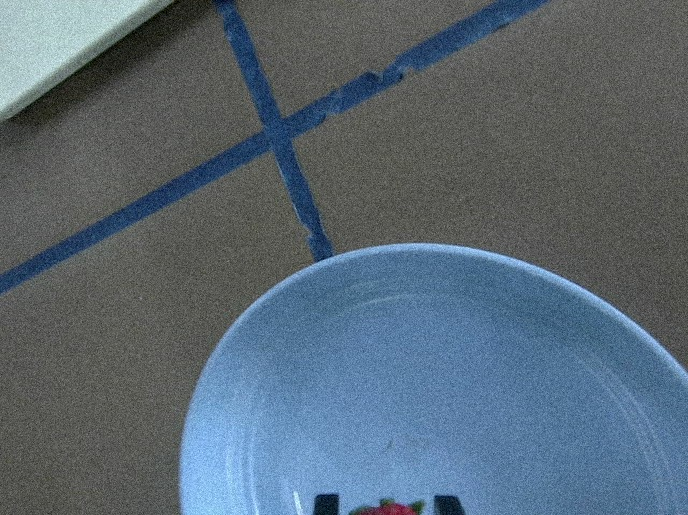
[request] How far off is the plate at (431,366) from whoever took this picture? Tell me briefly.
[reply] It's about 7.5 inches away.
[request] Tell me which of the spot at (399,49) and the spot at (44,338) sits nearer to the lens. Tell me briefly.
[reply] Should be the spot at (399,49).
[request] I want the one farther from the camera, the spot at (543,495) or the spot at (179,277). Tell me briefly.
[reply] The spot at (179,277), I'd say.
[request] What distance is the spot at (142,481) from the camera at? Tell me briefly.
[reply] 9.7 inches.
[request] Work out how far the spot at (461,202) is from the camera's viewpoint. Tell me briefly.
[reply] 7.4 inches, roughly.
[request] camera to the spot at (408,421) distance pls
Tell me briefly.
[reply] I'd estimate 7.7 inches.
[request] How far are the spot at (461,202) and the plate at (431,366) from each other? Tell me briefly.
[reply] Approximately 2.5 inches.
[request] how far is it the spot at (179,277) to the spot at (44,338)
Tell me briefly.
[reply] Best guess: 3.8 inches.
